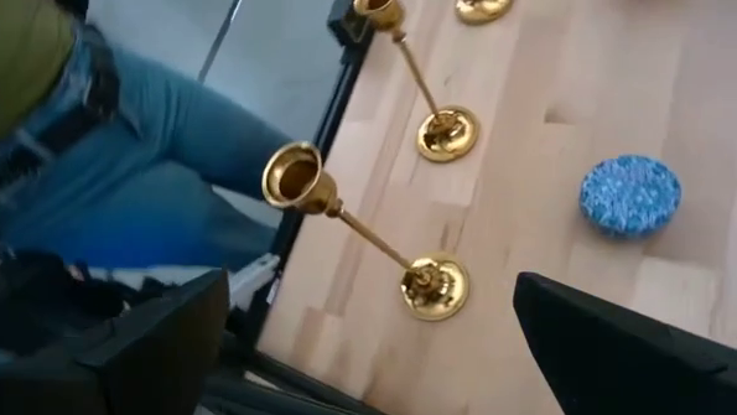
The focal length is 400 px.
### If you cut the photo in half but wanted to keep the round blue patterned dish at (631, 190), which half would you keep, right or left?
right

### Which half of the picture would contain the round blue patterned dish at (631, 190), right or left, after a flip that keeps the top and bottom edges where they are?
left

